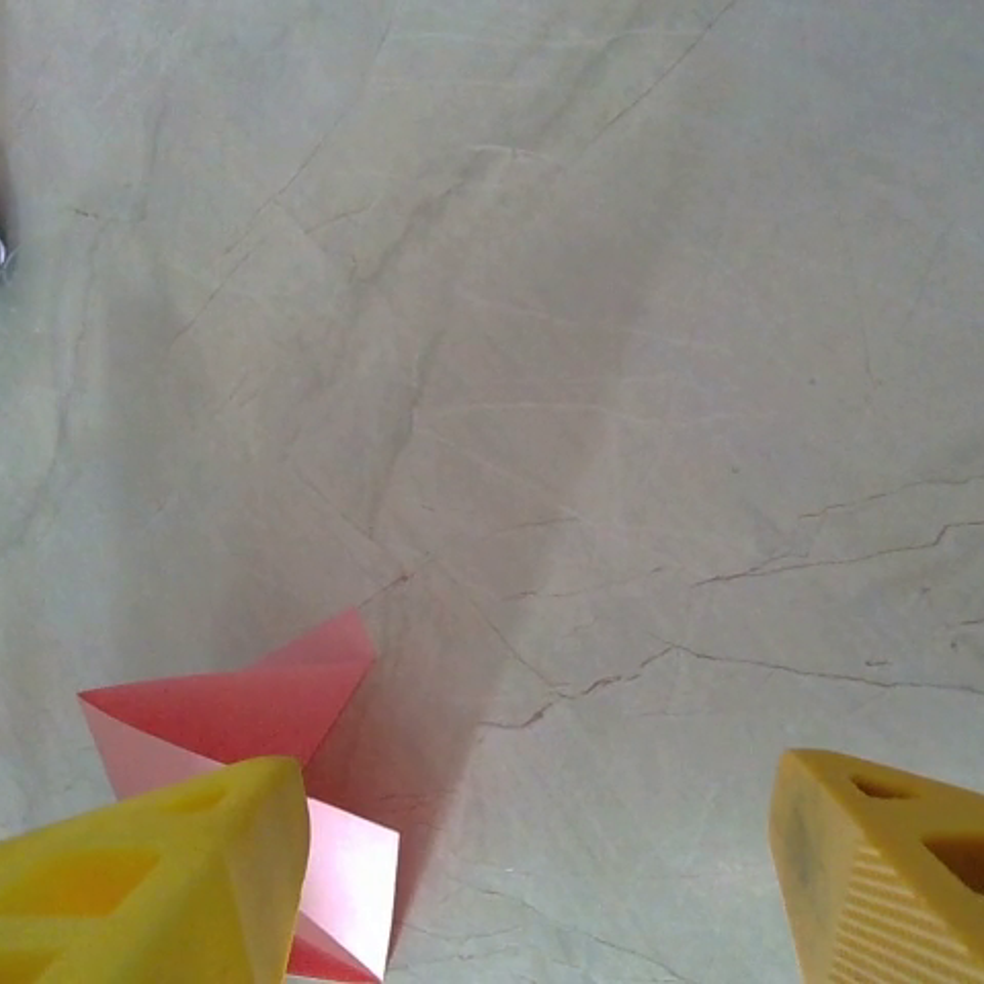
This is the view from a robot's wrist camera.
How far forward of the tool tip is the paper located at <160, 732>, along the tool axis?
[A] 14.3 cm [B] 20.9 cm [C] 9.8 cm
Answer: C
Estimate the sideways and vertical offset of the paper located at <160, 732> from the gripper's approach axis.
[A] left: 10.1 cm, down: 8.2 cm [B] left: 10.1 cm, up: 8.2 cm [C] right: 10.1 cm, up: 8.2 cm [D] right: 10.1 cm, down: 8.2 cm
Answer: A
